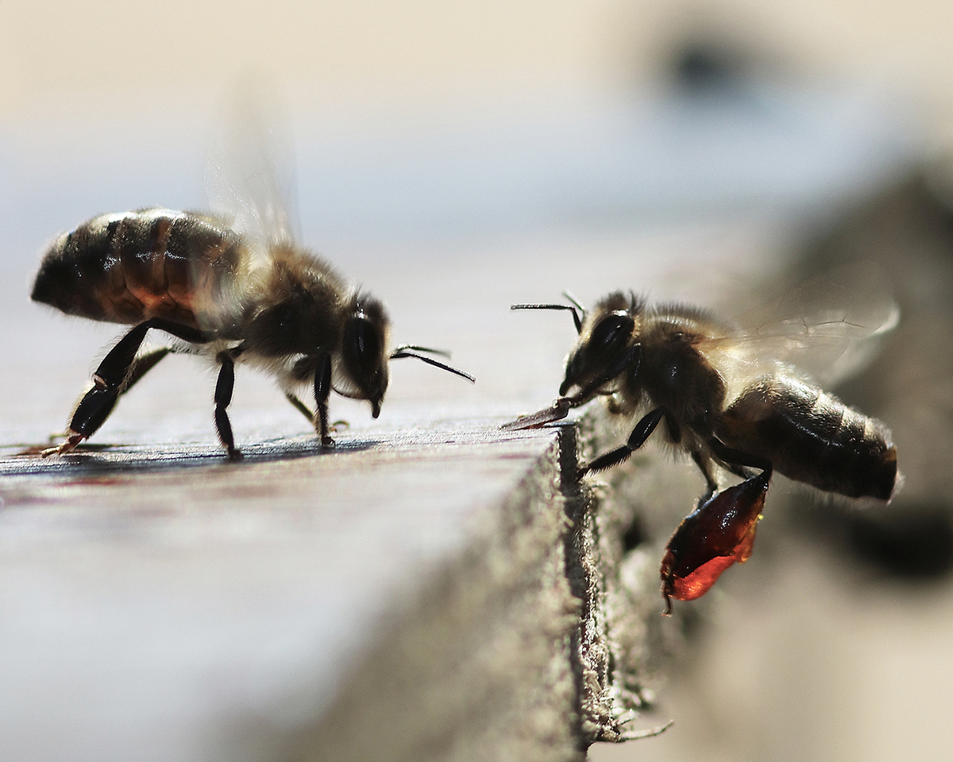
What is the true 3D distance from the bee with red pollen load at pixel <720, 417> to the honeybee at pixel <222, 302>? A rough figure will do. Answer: around 2 cm
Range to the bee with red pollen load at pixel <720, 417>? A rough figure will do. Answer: around 6 cm
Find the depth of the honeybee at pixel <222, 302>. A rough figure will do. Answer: around 6 cm
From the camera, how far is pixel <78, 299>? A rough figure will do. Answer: around 6 cm
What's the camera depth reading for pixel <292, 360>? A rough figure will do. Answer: around 6 cm
